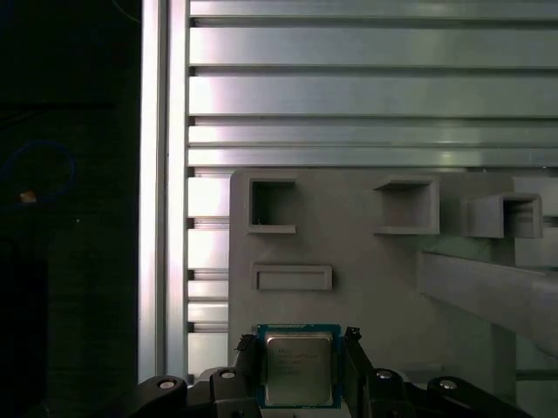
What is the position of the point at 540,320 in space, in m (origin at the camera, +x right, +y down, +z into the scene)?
(0.101, 0.041, 0.130)

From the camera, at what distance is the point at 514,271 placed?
0.157m

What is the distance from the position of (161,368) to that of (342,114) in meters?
0.243

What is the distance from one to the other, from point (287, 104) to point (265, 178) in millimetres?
76

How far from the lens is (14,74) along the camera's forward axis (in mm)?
1131

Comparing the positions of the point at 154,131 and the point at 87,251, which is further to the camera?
the point at 87,251

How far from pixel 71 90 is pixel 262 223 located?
3.859 feet

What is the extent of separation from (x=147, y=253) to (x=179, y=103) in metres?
0.120

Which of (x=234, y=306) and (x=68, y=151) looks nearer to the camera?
(x=234, y=306)

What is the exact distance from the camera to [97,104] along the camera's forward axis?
3.695 feet

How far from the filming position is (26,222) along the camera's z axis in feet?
3.661

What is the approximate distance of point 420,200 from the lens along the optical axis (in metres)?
0.240

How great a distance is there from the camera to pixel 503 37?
273 mm

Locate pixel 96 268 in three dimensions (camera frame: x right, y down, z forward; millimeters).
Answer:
(-586, 178, 1109)

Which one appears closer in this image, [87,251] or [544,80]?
[544,80]

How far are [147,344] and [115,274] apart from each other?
37.38 inches

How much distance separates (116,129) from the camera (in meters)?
1.125

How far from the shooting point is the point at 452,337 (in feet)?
0.852

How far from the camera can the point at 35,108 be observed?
1.105m

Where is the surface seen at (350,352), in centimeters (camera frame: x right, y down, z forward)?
(2.8, 5.3, 13.1)

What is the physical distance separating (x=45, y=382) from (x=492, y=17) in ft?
4.655
